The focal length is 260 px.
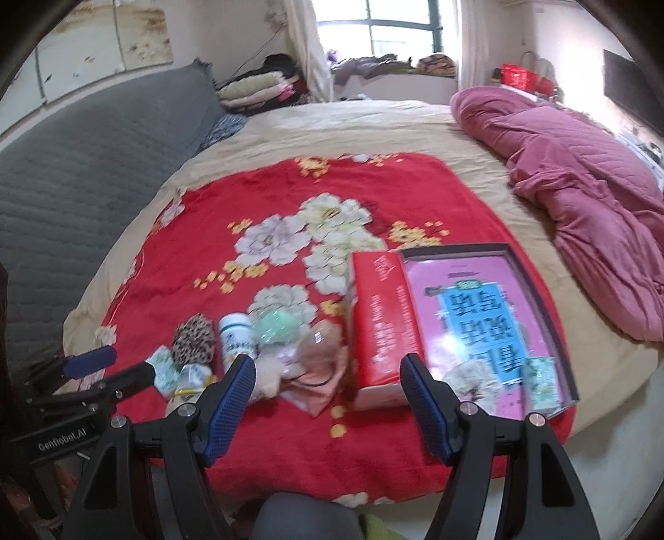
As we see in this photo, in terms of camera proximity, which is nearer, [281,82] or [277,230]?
[277,230]

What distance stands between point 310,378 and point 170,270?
1.327ft

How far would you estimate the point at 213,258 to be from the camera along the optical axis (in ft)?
1.595

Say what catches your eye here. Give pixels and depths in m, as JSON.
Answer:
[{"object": "pale scrunchie", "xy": [471, 376], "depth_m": 0.264}, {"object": "red floral blanket", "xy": [199, 258], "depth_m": 0.490}, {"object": "green packet", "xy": [539, 380], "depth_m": 0.224}, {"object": "red box", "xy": [383, 327], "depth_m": 0.253}]

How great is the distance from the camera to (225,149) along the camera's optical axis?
3.190 ft

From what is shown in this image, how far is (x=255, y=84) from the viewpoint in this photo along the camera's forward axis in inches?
53.12

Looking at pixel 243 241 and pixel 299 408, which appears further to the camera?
pixel 243 241

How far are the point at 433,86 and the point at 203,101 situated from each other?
2.425 m

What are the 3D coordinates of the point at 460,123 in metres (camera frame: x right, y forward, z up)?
(0.576, 0.830, 0.731)

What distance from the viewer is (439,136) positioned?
2.783 feet

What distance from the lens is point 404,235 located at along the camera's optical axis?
46.5cm

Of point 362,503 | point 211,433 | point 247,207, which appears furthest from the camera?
point 247,207

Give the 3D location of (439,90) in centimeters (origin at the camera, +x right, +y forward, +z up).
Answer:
(125.7, 204.3, 228.4)

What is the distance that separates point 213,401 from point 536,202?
2.506 ft

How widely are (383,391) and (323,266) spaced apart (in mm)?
248

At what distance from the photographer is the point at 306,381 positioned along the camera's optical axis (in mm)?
283

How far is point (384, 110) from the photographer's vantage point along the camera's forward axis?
1168mm

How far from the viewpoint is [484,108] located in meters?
0.663
